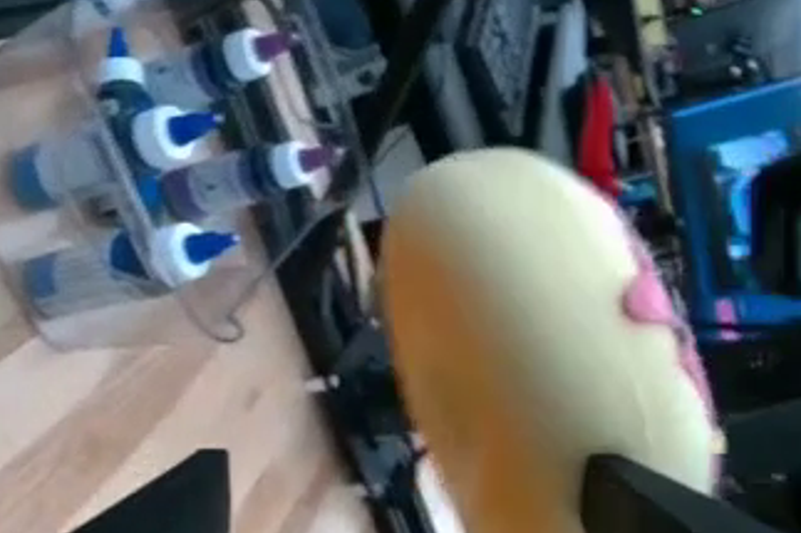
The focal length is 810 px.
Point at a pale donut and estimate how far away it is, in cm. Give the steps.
Pixel: (546, 365)
Endpoints: (412, 414), (662, 292)
Span in the image = √((662 - 412)² + (414 - 292)²) = 278 px
True span ≈ 4.1 cm
Depth = focal length × true span / span in the image = 810 × 4.1 / 278 = 11.9 cm
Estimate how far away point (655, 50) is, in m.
3.818
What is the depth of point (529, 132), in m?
1.070
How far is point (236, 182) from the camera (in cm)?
50.8
